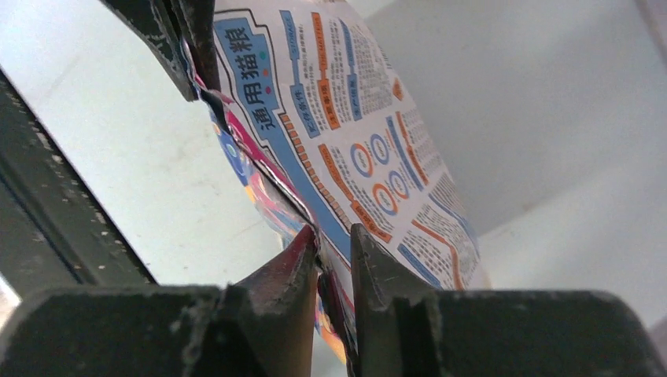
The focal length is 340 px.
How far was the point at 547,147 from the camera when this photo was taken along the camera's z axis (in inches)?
17.35

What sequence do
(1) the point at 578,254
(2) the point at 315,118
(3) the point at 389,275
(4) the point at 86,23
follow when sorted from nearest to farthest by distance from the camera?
(3) the point at 389,275 → (2) the point at 315,118 → (4) the point at 86,23 → (1) the point at 578,254

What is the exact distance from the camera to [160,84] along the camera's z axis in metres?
0.379

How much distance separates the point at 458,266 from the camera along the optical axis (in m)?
0.237

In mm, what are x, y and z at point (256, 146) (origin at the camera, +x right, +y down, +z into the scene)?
(-36, -19, 152)

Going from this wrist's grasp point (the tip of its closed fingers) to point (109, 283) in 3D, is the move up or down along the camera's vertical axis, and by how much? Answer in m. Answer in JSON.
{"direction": "down", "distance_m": 0.090}

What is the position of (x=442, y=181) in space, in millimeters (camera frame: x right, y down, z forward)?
(102, -8, 325)

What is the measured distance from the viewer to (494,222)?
43.6 cm

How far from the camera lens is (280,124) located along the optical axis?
0.176m

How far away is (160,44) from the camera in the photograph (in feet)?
0.341

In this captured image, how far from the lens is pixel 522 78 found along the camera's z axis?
431 mm

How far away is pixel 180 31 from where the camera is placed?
0.352 ft

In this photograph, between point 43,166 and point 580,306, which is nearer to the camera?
point 580,306

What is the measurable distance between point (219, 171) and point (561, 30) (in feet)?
1.543

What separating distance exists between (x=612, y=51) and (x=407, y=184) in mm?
404

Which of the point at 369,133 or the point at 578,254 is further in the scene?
the point at 578,254

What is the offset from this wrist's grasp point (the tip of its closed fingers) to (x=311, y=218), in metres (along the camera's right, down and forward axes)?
(-0.010, -0.004, 0.006)

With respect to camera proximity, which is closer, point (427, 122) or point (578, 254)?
point (427, 122)

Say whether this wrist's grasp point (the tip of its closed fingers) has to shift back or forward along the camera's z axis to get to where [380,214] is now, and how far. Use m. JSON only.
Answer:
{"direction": "forward", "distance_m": 0.065}

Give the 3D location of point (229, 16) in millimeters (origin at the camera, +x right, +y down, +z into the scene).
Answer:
(-53, -85, 165)

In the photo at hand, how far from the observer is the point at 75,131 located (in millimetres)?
370

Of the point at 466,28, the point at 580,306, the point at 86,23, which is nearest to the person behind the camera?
the point at 580,306

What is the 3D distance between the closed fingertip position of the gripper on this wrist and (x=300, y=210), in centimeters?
1.9

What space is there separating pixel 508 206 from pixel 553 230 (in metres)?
0.074

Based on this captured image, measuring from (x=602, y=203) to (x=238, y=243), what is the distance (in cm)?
48.3

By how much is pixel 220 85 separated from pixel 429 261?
15.8cm

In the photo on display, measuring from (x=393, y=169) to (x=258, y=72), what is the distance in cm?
12.8
